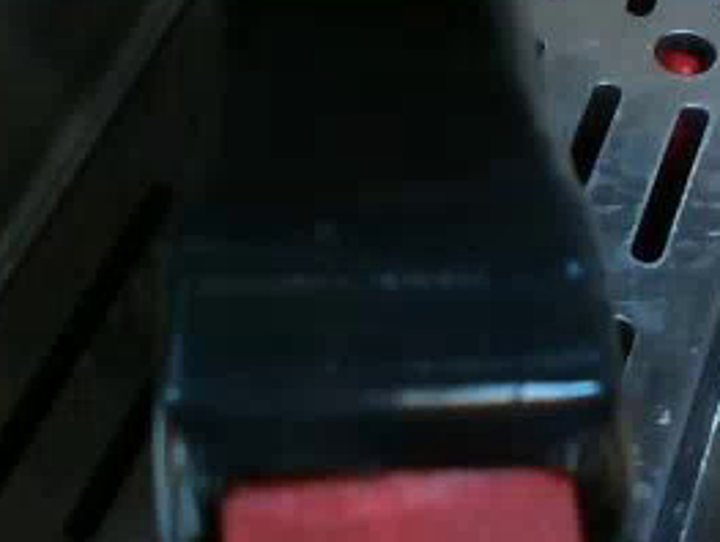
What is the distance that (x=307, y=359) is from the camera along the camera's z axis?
89mm

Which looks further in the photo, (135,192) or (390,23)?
(135,192)

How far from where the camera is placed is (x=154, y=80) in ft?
0.949

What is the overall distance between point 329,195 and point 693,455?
161 mm

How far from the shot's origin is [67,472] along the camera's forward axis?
24.1cm

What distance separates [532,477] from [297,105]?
0.093ft

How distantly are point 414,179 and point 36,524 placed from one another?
15.2 cm

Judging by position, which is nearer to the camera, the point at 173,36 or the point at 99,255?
the point at 99,255

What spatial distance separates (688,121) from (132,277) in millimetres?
101

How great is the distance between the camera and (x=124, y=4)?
0.944ft

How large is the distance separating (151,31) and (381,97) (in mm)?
198

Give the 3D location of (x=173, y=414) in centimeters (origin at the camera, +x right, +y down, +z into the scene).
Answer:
(-1.0, 0.8, 8.8)

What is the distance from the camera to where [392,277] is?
0.093m

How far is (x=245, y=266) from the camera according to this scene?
9.3 cm

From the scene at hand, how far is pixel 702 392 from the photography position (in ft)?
0.831

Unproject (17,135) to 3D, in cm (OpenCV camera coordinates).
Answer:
(-5.4, -2.1, 26.1)

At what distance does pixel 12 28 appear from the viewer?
0.821 feet

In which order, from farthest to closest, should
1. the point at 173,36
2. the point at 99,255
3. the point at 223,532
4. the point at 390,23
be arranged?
the point at 173,36, the point at 99,255, the point at 390,23, the point at 223,532

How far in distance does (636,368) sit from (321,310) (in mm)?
170

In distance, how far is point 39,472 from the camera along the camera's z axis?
0.241m

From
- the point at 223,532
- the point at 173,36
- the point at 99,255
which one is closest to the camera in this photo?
the point at 223,532

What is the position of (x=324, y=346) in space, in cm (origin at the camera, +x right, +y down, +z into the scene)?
(-0.2, 0.4, 9.0)

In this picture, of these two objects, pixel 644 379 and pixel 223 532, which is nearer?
pixel 223 532
